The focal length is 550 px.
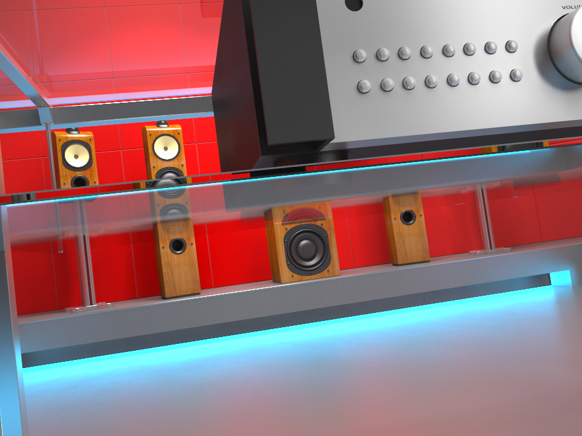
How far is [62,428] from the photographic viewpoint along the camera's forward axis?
163 centimetres

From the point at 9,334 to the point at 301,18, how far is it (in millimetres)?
618

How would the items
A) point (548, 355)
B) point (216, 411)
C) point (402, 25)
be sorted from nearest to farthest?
point (402, 25)
point (216, 411)
point (548, 355)

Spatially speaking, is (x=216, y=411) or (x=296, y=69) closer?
(x=296, y=69)

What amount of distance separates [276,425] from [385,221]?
243 cm

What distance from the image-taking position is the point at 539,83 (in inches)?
13.7

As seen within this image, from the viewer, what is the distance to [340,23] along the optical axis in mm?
327

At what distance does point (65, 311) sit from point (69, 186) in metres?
0.73

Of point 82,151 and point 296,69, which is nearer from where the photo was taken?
point 296,69

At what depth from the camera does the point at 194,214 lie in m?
0.43

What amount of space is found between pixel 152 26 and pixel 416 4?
325mm

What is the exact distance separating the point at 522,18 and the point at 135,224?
33 cm

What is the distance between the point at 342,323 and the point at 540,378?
1569 mm

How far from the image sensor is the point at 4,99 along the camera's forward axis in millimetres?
727

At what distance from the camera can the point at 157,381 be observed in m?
2.12

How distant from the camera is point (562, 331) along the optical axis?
6.81 ft

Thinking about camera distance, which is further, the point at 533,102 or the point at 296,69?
the point at 533,102

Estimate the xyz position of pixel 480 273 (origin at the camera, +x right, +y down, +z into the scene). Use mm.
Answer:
(1110, 327, 3227)

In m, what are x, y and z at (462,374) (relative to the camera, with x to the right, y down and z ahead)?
(0.52, 0.47, 1.66)

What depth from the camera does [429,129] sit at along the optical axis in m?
0.33

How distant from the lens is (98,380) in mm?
2315

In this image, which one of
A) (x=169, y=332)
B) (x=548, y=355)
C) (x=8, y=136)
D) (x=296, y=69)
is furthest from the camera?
(x=8, y=136)

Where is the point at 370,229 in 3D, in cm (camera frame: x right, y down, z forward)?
(57, 8, 395)
